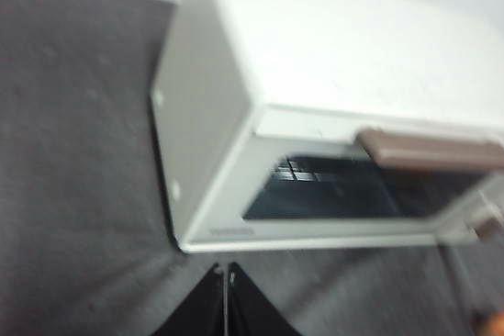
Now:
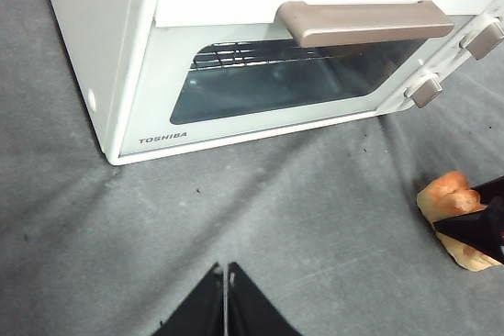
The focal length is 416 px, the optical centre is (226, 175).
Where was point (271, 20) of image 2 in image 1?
[349, 141]
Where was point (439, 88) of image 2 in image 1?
[500, 219]
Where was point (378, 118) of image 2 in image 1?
[438, 249]
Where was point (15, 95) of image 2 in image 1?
[106, 178]
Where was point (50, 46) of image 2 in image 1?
[142, 142]
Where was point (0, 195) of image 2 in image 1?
[78, 264]
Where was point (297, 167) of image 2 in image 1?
[354, 282]
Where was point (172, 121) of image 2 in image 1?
[243, 218]
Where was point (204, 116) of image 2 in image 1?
[272, 217]
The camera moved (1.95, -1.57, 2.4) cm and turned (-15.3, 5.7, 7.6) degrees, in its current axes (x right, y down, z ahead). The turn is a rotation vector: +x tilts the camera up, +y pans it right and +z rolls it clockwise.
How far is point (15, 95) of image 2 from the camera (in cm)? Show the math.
In image 1: (106, 178)
Lens distortion: small
Without the rotation = (106, 178) rotated by (15.3, -5.7, -7.6) degrees = (49, 83)
Disparity in x = 49 - 15 = 34 px
Pixels from centre = 49 - 226 = -177 px
Depth = (focal length × move right - pixels from centre × move ahead) / disparity = (416 × 1.95 - (-177) × 2.4) / 34 = (811.2 - (-424.8)) / 34 = 1236 / 34 = 36.4 cm
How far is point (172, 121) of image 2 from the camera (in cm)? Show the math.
In image 1: (243, 218)
Lens distortion: small
Without the rotation = (243, 218) rotated by (15.3, -5.7, -7.6) degrees = (200, 106)
Disparity in x = 200 - 172 = 28 px
Pixels from centre = 200 - 226 = -26 px
Depth = (focal length × move right - pixels from centre × move ahead) / disparity = (416 × 1.95 - (-26) × 2.4) / 28 = (811.2 - (-62.4)) / 28 = 873.6 / 28 = 31.2 cm
